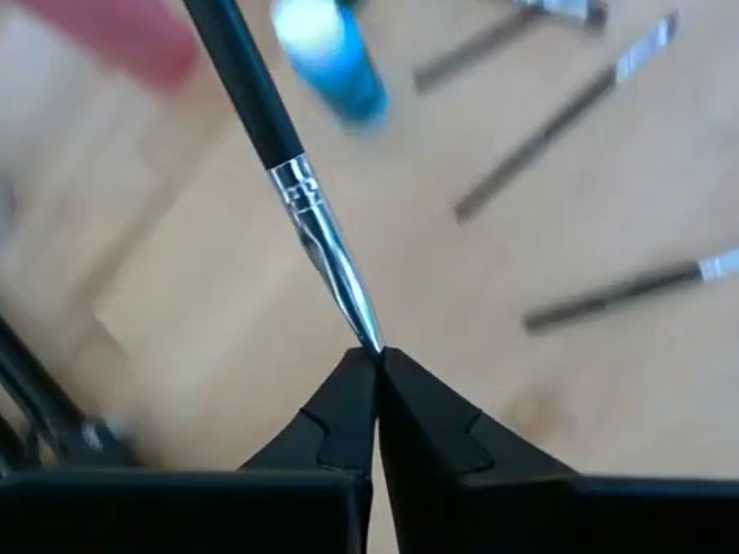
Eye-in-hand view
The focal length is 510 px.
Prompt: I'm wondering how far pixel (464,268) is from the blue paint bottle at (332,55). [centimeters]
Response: 13.1 centimeters

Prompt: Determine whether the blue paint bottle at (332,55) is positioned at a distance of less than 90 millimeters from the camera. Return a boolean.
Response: false

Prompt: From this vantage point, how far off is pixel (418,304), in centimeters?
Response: 28.8 centimeters

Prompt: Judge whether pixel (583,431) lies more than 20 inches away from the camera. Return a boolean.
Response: false

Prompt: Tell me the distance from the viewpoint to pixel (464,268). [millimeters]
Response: 284 millimeters

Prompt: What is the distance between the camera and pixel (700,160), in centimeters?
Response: 26.2 centimeters

